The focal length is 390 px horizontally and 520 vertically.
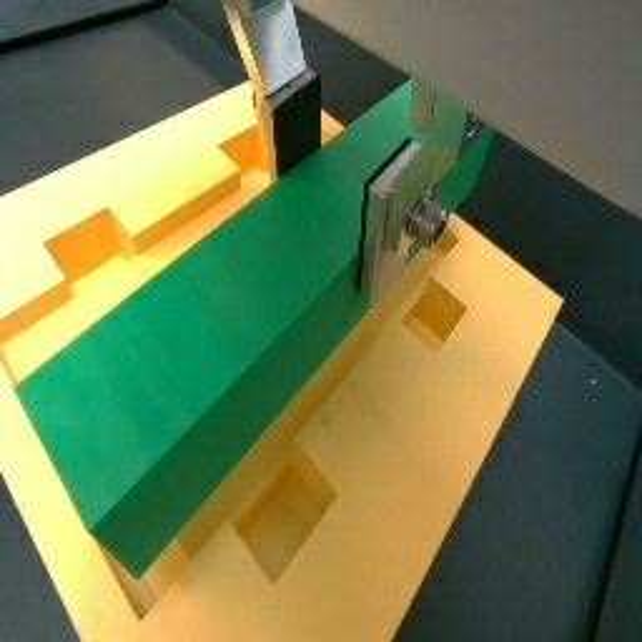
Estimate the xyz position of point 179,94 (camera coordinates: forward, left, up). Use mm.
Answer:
(359, 124, 157)

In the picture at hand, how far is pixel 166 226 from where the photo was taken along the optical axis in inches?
8.11

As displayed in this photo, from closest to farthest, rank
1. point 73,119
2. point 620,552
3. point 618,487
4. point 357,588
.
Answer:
point 357,588 < point 620,552 < point 618,487 < point 73,119

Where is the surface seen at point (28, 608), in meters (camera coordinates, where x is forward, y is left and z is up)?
(0.158, 0.116, -0.088)

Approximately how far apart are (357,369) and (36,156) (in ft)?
0.916

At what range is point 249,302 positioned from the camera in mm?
112

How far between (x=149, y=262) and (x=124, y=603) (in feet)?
0.398

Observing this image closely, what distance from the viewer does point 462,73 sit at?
0.201 ft

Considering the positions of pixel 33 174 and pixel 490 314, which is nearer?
pixel 490 314

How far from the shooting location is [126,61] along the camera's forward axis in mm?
374

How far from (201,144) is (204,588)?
0.187 metres

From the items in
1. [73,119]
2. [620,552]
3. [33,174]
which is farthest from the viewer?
[73,119]

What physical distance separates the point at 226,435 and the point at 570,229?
0.255 metres

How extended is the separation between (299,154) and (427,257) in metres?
0.110

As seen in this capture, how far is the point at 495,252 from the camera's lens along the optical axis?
0.222 metres

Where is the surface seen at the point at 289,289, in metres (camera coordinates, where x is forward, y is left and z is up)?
(0.115, 0.007, 0.007)

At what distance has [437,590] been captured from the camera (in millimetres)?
182

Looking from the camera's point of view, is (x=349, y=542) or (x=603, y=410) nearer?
(x=349, y=542)

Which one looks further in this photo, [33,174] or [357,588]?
[33,174]

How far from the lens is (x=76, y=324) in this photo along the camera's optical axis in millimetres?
174

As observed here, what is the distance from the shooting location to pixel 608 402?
250mm

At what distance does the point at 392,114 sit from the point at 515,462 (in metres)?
0.160

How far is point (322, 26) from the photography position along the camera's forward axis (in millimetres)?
334
